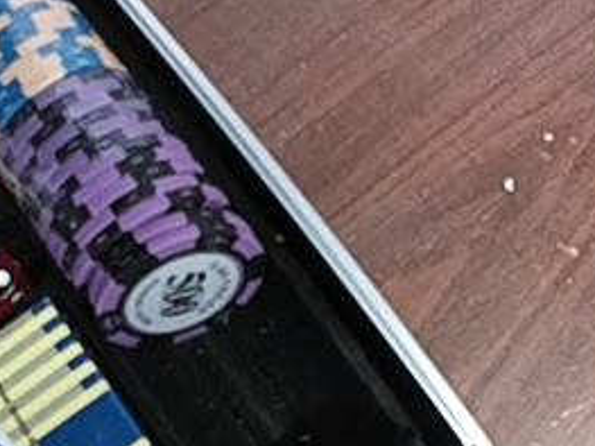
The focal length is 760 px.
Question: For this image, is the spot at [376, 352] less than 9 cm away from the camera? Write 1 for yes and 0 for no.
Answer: 0

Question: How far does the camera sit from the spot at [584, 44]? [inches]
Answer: Roughly 9.1 in.

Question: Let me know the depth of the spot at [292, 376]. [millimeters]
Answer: Maybe 176 mm.

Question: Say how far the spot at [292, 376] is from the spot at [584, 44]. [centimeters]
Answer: 14.5 cm

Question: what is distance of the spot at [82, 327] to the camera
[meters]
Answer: Approximately 0.166 m.

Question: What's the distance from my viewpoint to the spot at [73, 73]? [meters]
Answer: Approximately 0.161 m.

